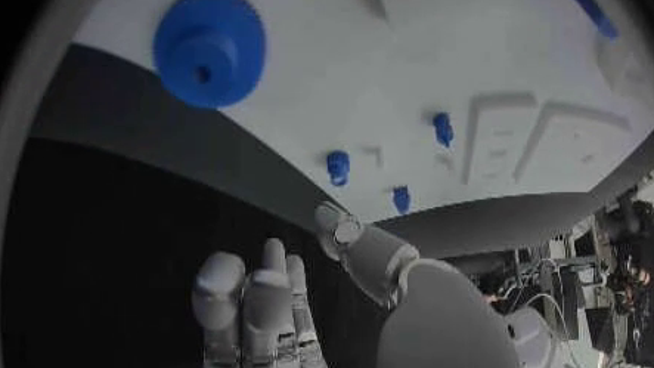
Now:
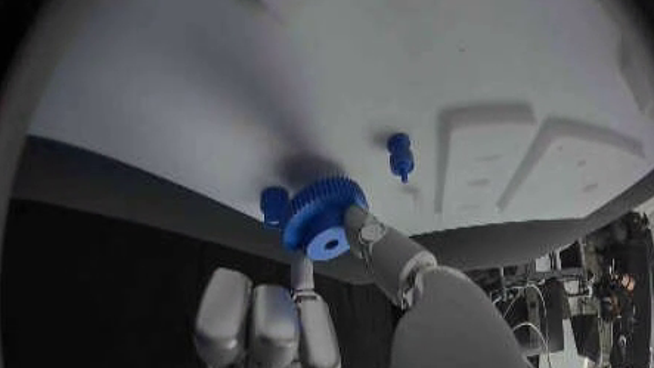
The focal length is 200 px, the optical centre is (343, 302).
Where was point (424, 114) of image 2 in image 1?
[460, 100]
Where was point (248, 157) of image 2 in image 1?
[328, 122]
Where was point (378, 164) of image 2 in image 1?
[426, 135]
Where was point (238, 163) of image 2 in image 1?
[318, 127]
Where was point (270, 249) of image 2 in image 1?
[313, 220]
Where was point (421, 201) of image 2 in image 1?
[453, 170]
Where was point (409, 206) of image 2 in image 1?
[442, 175]
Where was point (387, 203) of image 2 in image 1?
[425, 172]
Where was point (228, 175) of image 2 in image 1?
[305, 137]
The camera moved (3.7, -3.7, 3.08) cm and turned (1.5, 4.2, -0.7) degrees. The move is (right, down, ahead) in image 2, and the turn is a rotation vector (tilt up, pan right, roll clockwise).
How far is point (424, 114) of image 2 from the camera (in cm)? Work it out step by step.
Same point in image 1: (460, 100)
Lens distortion: too large to triangulate
Depth ≈ 8.0 cm
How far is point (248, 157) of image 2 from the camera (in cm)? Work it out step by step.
Same point in image 1: (328, 122)
Lens distortion: too large to triangulate
Depth ≈ 9.9 cm
